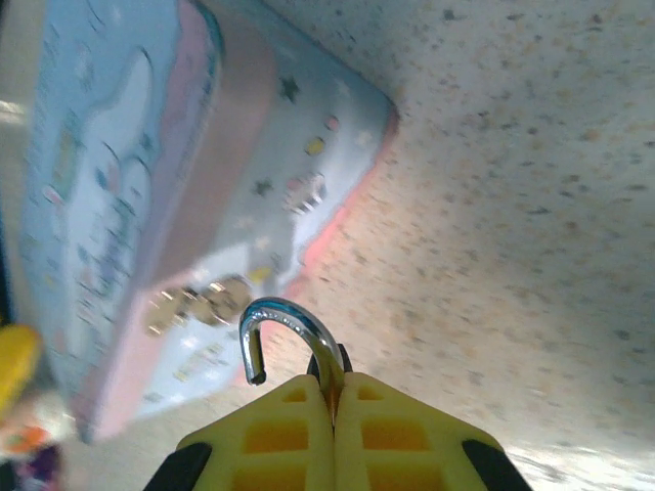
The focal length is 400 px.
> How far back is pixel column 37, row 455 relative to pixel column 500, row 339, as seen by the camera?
13.1 inches
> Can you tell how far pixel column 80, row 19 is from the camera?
5.2 inches
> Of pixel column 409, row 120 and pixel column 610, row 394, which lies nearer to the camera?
pixel column 610, row 394
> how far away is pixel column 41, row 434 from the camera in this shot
16.9 inches
